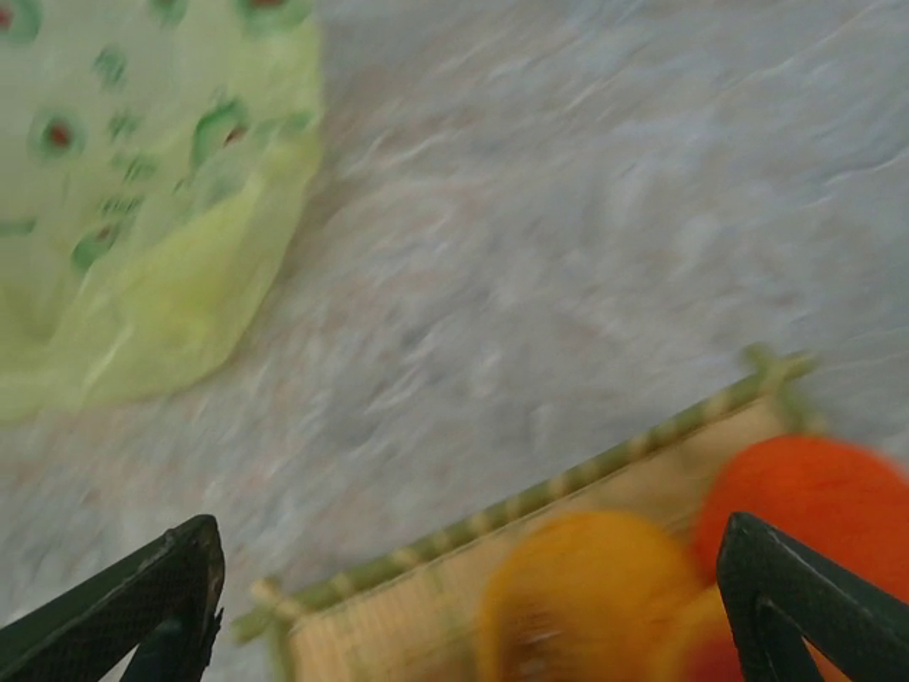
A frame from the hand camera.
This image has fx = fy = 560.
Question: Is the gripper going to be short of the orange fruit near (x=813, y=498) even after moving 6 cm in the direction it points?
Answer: no

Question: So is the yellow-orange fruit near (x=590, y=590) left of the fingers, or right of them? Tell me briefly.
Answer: Right, as far as I can tell.

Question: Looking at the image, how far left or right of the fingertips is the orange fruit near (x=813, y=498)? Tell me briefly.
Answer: My estimate is 8.8 cm right.

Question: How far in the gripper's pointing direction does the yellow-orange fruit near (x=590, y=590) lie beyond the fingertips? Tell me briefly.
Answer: 2.6 cm more.

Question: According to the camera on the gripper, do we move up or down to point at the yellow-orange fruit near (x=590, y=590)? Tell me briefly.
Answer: Head down to aim at the yellow-orange fruit near (x=590, y=590).

